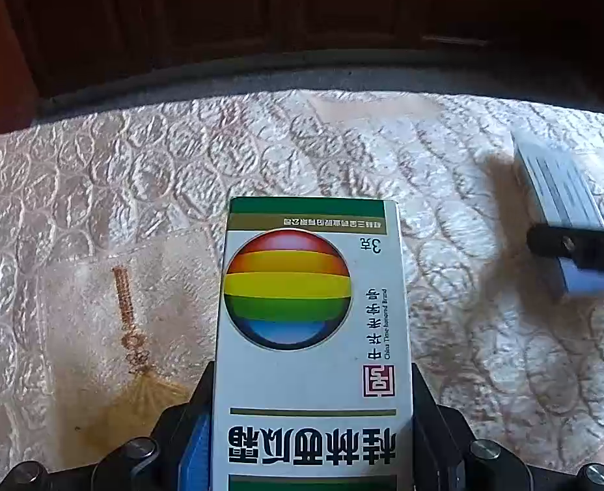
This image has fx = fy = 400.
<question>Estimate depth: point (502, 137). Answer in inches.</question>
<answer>around 10.5 inches</answer>
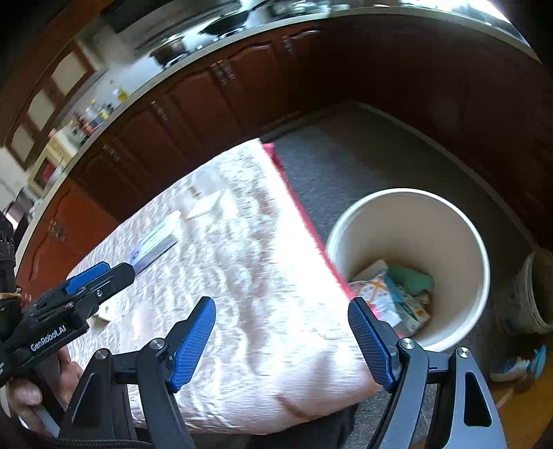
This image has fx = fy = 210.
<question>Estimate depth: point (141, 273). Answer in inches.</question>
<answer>around 12.3 inches</answer>
